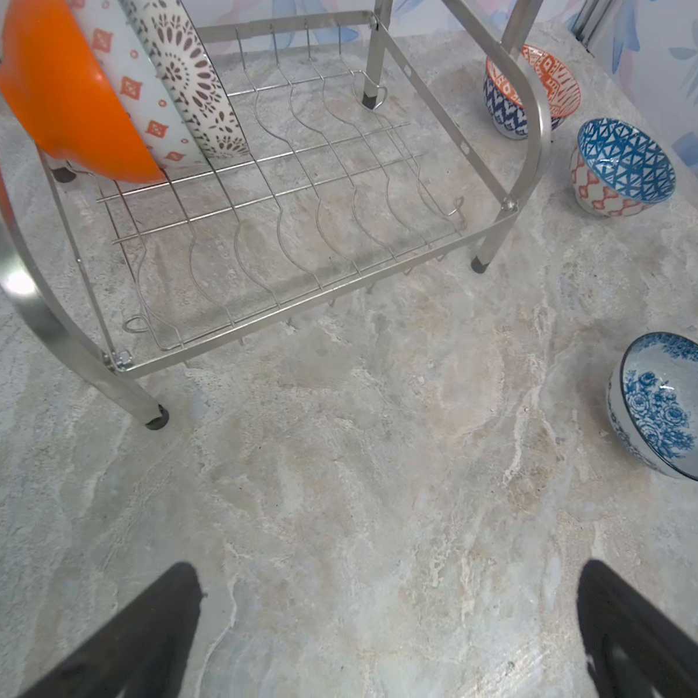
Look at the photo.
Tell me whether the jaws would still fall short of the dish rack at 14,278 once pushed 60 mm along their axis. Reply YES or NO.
YES.
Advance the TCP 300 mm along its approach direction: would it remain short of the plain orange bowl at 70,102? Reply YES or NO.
NO.
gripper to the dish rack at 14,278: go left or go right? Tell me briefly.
My answer: left.
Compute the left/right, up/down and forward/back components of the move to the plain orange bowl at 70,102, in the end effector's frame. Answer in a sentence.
It's 179 mm to the left, 109 mm up and 202 mm forward.
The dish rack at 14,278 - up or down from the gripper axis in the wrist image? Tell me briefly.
Up.
